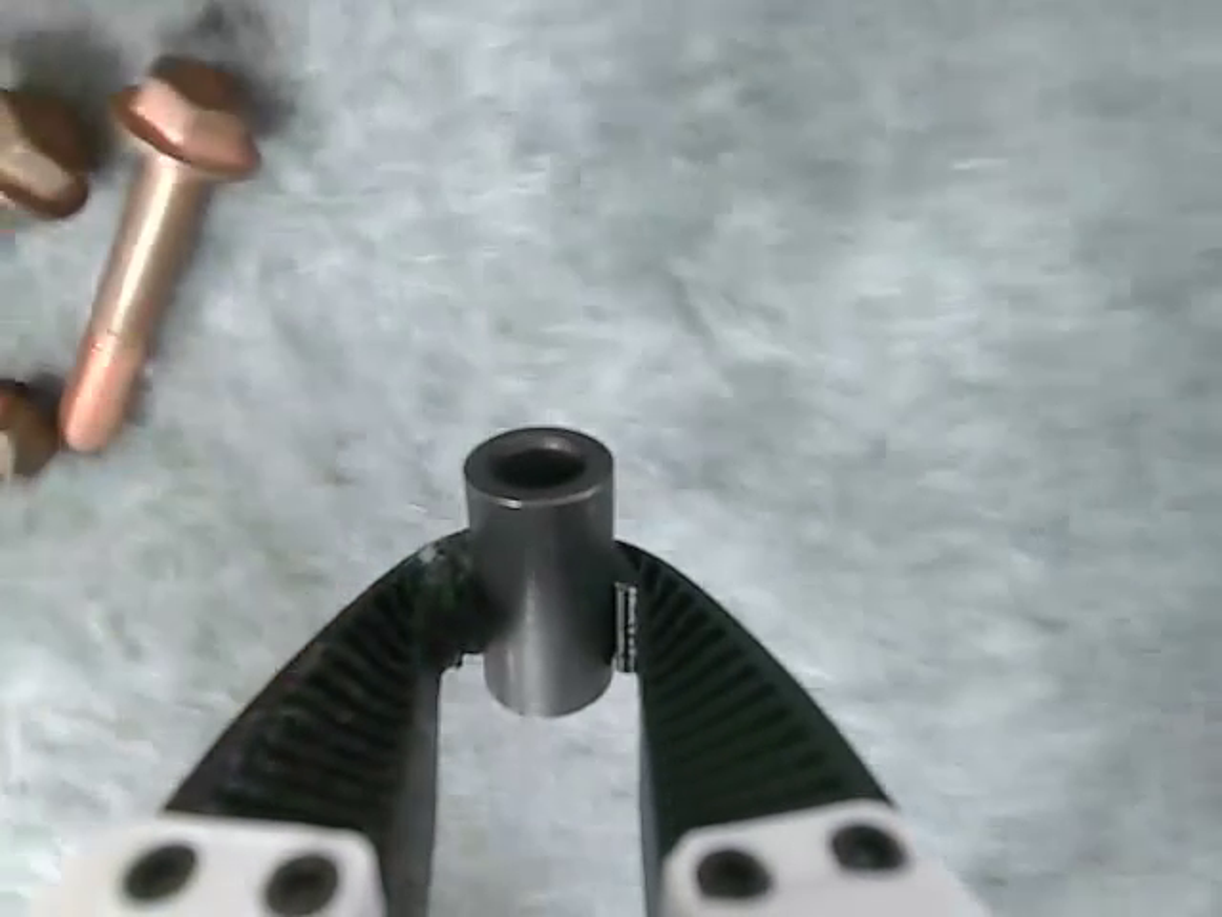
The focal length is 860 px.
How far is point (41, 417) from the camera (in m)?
0.157
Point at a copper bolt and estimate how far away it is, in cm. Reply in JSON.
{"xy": [44, 144], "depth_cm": 12.9}
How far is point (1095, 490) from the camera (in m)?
0.174
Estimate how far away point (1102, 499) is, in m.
0.175
